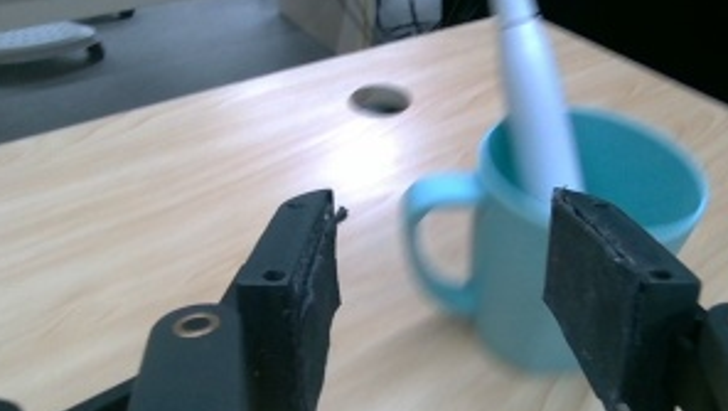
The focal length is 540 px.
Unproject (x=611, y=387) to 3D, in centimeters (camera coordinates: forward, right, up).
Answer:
(7.7, 3.6, -2.7)

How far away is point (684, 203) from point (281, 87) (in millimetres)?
324

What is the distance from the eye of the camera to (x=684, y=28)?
45.15 inches

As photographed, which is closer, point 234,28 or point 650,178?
point 650,178

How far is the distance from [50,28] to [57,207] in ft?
5.451

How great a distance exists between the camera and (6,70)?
67.94 inches

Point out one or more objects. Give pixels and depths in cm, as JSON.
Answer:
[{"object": "toothbrush", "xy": [532, 92], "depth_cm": 21.0}, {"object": "mug", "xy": [495, 264], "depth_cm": 22.5}]

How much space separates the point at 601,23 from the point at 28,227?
137.8 centimetres

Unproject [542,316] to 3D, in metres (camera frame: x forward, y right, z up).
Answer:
(0.223, 0.076, -0.047)

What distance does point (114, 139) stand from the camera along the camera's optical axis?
0.388 meters

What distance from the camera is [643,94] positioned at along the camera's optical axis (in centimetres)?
44.8

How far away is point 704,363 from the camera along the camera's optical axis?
65mm

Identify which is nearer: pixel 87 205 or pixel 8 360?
pixel 8 360

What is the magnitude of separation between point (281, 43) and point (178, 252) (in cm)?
173.6

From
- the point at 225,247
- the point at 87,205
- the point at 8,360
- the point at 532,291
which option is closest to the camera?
the point at 532,291

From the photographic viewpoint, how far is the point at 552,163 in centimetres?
21.2

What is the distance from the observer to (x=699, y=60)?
44.94 inches

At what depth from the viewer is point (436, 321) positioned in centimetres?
27.0
